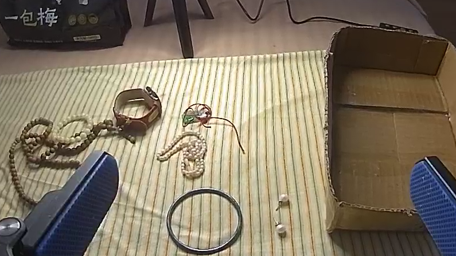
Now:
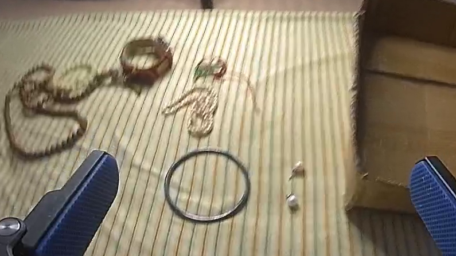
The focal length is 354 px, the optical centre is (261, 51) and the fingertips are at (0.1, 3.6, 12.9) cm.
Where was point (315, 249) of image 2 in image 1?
out of view
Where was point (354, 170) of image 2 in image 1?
[332, 198]
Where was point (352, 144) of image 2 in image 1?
[329, 174]
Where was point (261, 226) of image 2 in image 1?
[255, 252]
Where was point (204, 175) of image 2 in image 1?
[201, 212]
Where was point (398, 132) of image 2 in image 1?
[370, 159]
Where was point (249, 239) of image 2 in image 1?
out of view
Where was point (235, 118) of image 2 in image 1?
[223, 159]
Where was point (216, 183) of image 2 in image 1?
[212, 218]
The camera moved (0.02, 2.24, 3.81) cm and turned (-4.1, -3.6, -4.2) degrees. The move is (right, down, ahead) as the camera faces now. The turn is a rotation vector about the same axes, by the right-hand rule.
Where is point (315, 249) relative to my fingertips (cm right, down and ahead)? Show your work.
In image 1: out of view, so can't triangulate
Depth by eye ≈ 23.6 cm
Right of the camera ≈ 4.1 cm
Down from the camera ≈ 15.1 cm
From the fingertips = (right, down, depth) - fingertips = (4.1, 15.1, 23.6) - (0.1, 3.6, 12.9) = (4.0, 11.5, 10.7) cm
Is that point where the fingertips would close? no
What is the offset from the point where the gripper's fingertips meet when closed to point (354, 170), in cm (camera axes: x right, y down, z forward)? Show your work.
In image 1: (332, 198)
Lens distortion: too large to triangulate
Depth by eye ≈ 22.9 cm
Right of the camera ≈ 6.5 cm
Down from the camera ≈ 8.3 cm
From the fingertips = (right, down, depth) - fingertips = (6.5, 8.3, 22.9) - (0.1, 3.6, 12.9) = (6.4, 4.7, 10.0) cm
Is that point where the fingertips would close? no
